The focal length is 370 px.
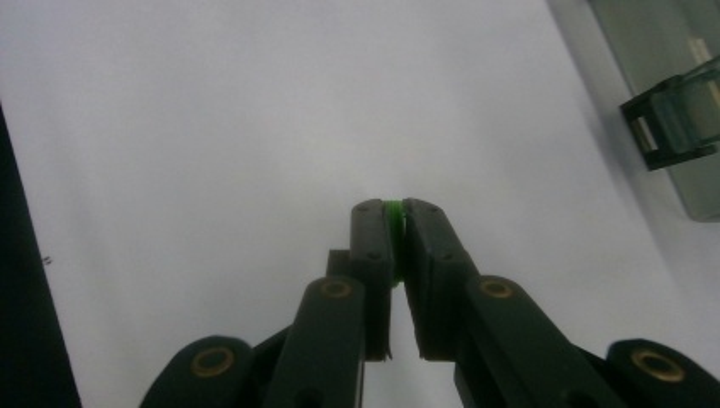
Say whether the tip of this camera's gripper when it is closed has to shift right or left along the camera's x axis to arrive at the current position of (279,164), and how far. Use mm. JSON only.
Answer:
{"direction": "left", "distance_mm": 39}

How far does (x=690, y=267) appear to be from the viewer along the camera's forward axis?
135 mm

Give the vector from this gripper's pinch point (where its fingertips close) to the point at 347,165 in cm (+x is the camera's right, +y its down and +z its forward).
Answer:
(-1.3, -2.1, 2.7)

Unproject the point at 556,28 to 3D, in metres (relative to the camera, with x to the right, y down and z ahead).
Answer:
(0.078, -0.069, 0.145)

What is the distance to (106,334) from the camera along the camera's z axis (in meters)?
0.135

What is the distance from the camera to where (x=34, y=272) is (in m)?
0.137

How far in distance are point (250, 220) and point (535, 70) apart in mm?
124

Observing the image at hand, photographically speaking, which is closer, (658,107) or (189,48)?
(658,107)

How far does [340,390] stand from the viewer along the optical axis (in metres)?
0.046

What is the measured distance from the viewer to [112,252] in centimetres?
13.8

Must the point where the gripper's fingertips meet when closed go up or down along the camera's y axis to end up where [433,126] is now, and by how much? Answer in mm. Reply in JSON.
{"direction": "up", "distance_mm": 36}

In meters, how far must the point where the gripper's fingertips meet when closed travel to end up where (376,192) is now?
0.028

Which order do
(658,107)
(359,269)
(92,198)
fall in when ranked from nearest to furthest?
(359,269)
(658,107)
(92,198)

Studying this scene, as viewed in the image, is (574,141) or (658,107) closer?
(658,107)

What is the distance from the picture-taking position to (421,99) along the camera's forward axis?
142 mm

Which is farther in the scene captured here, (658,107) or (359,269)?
(658,107)

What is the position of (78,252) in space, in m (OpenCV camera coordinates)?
(-0.105, 0.018, 0.138)

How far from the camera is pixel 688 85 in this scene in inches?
4.40

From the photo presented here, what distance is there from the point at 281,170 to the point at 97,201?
7.1cm

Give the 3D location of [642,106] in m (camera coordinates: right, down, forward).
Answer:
(0.097, -0.033, 0.126)

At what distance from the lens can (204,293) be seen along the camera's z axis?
0.136 metres

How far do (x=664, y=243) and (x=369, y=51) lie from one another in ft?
0.435

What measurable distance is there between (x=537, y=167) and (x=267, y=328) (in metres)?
0.117

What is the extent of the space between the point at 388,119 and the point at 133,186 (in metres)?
0.100

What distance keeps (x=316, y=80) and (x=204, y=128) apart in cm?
4.7

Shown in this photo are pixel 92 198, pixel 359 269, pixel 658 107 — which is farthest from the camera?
pixel 92 198

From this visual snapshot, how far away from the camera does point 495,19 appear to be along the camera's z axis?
0.145 meters
